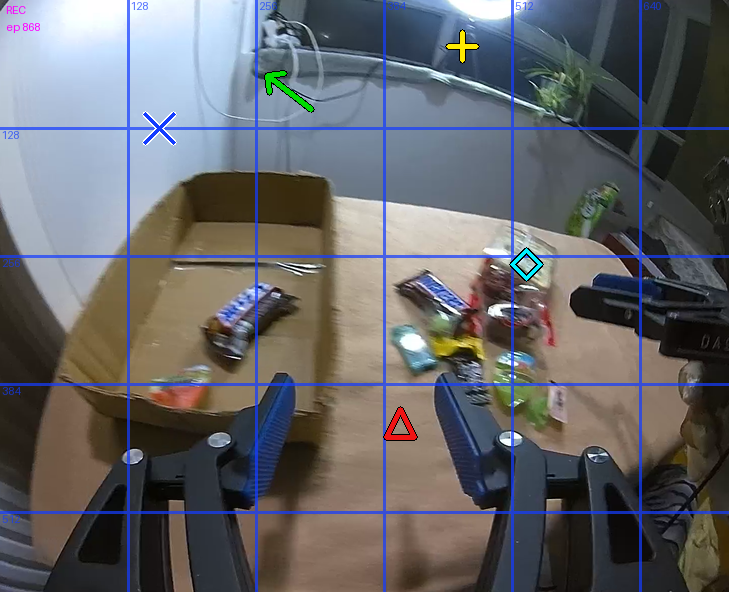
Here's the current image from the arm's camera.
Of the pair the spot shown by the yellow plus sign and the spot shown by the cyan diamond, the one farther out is the spot shown by the yellow plus sign.
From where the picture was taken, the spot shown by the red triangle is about twenty centimetres away.
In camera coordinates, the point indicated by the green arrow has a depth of fifty-six centimetres.
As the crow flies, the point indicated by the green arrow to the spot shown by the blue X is thirty-seven centimetres.
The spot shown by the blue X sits thirty-one centimetres from the camera.
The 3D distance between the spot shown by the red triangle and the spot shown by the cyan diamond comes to twenty-three centimetres.
